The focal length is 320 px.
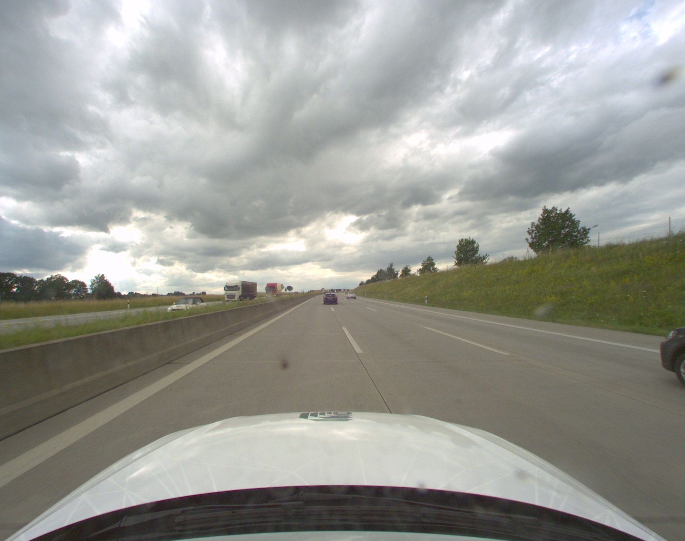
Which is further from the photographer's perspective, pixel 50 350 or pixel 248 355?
pixel 248 355

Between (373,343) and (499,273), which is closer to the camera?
(373,343)

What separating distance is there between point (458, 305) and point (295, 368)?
81.3 ft

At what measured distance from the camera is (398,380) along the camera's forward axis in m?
5.57

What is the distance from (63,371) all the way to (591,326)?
17094mm

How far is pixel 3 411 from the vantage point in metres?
3.19

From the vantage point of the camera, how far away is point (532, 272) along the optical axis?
106 ft

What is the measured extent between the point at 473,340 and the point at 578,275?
20.4 metres

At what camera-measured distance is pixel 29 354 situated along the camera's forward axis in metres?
3.63

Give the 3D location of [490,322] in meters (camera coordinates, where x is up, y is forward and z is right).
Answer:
(-2.49, 15.72, 6.96)

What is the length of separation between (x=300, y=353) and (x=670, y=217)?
28.7 meters

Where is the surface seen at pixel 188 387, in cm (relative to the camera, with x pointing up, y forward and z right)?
(-188, 497, -252)

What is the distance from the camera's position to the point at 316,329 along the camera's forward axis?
13.2 m

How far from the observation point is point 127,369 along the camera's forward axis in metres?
5.38

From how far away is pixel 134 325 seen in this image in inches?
245

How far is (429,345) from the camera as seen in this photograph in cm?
912

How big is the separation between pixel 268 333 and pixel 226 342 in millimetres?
2227

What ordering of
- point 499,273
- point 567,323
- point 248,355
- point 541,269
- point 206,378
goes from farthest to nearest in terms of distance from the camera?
point 499,273
point 541,269
point 567,323
point 248,355
point 206,378

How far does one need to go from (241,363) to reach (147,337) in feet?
6.46

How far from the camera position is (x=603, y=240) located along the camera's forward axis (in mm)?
28916

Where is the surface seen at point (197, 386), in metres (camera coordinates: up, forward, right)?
(-1.86, 4.95, -2.36)

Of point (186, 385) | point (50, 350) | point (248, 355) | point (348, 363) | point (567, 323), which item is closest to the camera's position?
point (50, 350)

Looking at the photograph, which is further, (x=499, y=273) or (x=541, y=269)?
(x=499, y=273)
